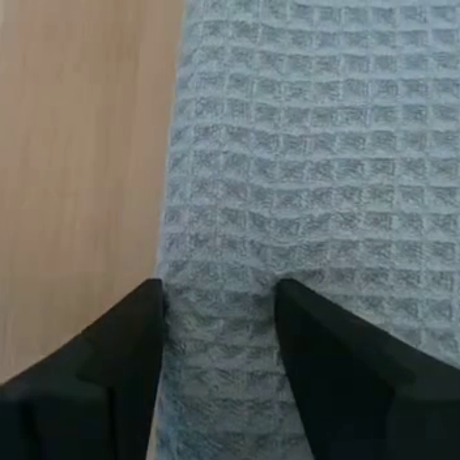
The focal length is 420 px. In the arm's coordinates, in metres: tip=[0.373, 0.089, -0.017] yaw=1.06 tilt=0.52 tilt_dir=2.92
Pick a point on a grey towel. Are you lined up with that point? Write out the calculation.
Grey towel: pixel (387, 164)
Spot straight below the gripper: (224, 305)
Gap right in the image ~ 0.042 m
Gap up in the image ~ 0.036 m
Image right, in the arm's axes = (cos(yaw), sin(yaw)) = (cos(1.06), sin(1.06)) = (0.489, 0.872)
Image up, in the arm's axes = (-sin(yaw), cos(yaw)) = (-0.872, 0.489)
Move = gap right * image right + gap up * image up = 0.042 * (0.489, 0.872) + 0.036 * (-0.872, 0.489) = (-0.011, 0.054) m
Goal = tip + move = (0.373, 0.089) + (-0.011, 0.054) = (0.362, 0.143) m
Length of the move = sqrt((-0.011)**2 + 0.054**2) = 0.055 m
Lined up (within 0.02 m)? 0.055 >= 0.02, so no
